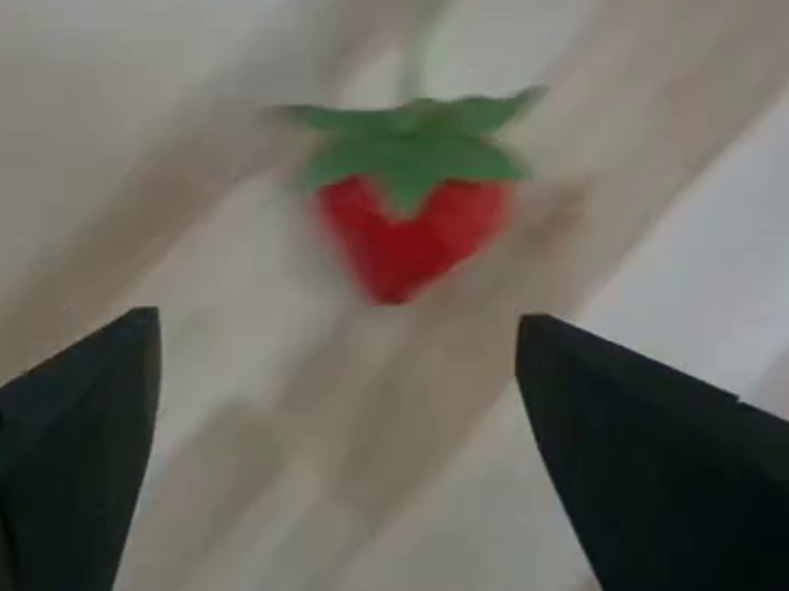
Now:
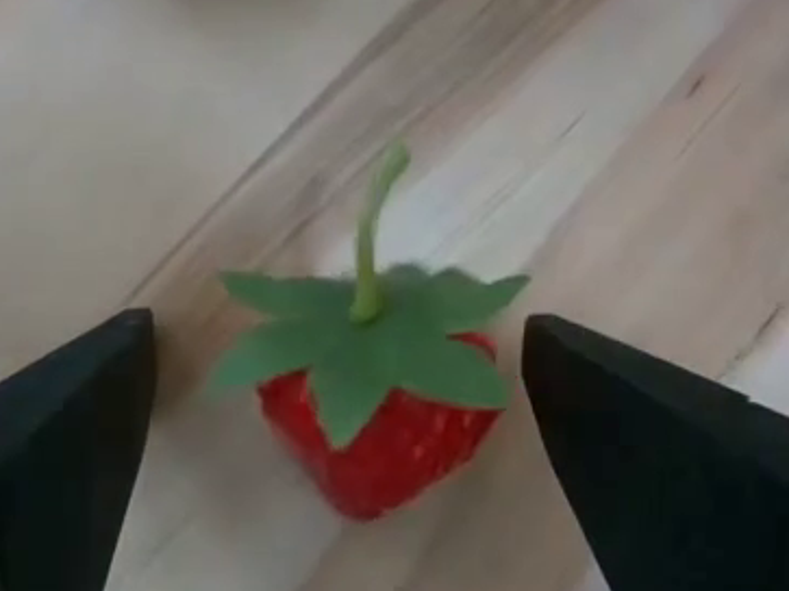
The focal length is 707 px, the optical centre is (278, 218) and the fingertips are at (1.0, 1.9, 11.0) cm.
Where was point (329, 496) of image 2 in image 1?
[362, 279]
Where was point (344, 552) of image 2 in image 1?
[355, 331]
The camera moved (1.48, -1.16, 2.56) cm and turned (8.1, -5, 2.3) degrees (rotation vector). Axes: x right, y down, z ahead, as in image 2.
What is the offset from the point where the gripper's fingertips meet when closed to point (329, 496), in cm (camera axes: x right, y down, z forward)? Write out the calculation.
In image 1: (362, 279)
Lens distortion: small
Without the rotation = (362, 279) rotated by (-8.1, 5, -2.3) degrees = (433, 378)
Parallax in y = 378 - 496 = -118 px
Pixels from centre = 378 - 218 = 160 px
Depth = (focal length * move down - pixels from centre * move ahead) / parallax = (707 * (-1.16) - 160 * 2.56) / (-118) = (-820.12 - 409.6) / (-118) = -1229.72 / (-118) = 10.4 cm
Right of the camera = (x - centre x) * depth / focal length = (329 - 278) * 10.4 / 707 = 0.8 cm
Down from the camera = (y - centre y) * depth / focal length = (496 - 218) * 10.4 / 707 = 4.1 cm
Offset = (right, down, depth) - fingertips = (0.8, 4.1, 10.4) - (1.0, 1.9, 11.0) = (-0.2, 2.2, -0.6) cm
Between the fingers? no
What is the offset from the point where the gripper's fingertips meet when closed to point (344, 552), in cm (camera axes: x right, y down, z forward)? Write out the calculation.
In image 1: (355, 331)
Lens distortion: small
Without the rotation = (355, 331) rotated by (-8.1, 5, -2.3) degrees = (429, 434)
Parallax in y = 434 - 552 = -118 px
Pixels from centre = 434 - 218 = 216 px
Depth = (focal length * move down - pixels from centre * move ahead) / parallax = (707 * (-1.16) - 216 * 2.56) / (-118) = (-820.12 - 552.96) / (-118) = -1373.08 / (-118) = 11.6 cm
Right of the camera = (x - centre x) * depth / focal length = (344 - 278) * 11.6 / 707 = 1.1 cm
Down from the camera = (y - centre y) * depth / focal length = (552 - 218) * 11.6 / 707 = 5.5 cm
Offset = (right, down, depth) - fingertips = (1.1, 5.5, 11.6) - (1.0, 1.9, 11.0) = (0.1, 3.6, 0.6) cm
Between the fingers? no
